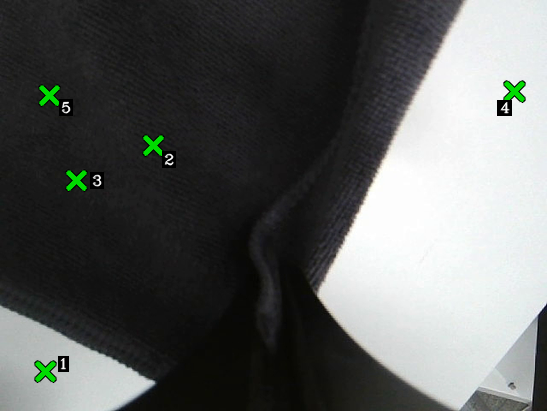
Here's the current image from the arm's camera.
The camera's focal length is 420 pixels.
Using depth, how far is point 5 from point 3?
about 1.0 in

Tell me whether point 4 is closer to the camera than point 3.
no

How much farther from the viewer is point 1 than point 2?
about 1.8 in

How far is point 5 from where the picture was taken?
about 4.7 in

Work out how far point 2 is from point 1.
about 4.3 in

